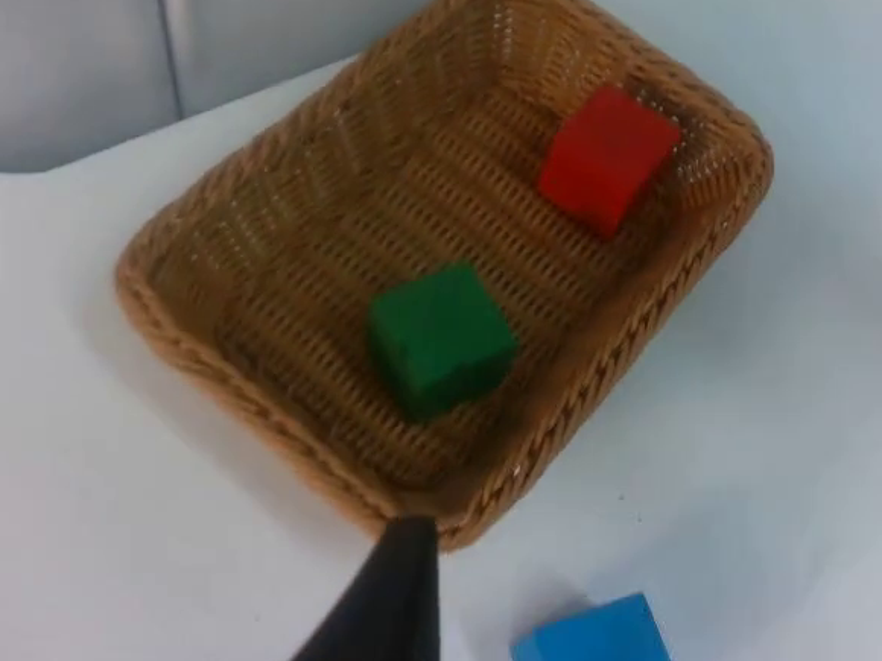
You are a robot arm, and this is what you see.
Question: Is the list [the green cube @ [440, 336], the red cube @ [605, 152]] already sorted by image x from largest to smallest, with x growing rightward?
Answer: no

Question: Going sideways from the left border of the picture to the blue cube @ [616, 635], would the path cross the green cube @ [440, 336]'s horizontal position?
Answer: yes

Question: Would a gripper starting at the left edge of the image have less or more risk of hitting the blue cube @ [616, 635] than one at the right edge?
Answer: less

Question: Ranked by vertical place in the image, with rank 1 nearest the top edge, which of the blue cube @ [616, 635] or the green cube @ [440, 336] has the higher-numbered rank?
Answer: the blue cube

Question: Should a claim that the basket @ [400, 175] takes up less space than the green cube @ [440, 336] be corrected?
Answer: yes

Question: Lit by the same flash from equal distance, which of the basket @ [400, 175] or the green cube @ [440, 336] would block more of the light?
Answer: the basket

